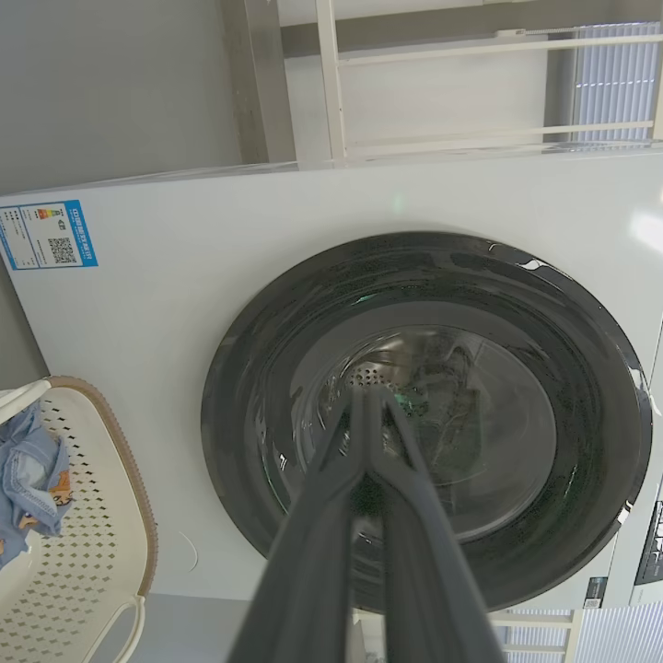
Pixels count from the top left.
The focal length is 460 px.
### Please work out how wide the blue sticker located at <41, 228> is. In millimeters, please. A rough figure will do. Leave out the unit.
64

